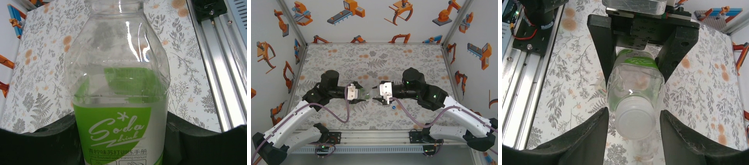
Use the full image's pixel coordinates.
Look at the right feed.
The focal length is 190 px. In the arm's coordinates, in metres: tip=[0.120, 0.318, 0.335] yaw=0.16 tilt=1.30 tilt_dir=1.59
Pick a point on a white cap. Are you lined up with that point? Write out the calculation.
White cap: pixel (635, 119)
Spot straight below the gripper: (633, 113)
Error right in the image ≈ 0.004 m
Error up in the image ≈ -0.004 m
Image right, in the arm's axes = (cos(yaw), sin(yaw)) = (cos(0.16), sin(0.16)) = (0.987, 0.159)
Image up, in the arm's axes = (-sin(yaw), cos(yaw)) = (-0.159, 0.987)
Move = error right · image right + error up · image up = 0.004 · (0.987, 0.159) + (-0.004) · (-0.159, 0.987) = (0.005, -0.003) m
New position = tip + move = (0.120, 0.318) + (0.005, -0.003) = (0.125, 0.315) m
Distance to move = √(0.005² + (-0.003)²) = 0.006 m
Lined up (within 0.02 m)? 0.006 < 0.02, so yes
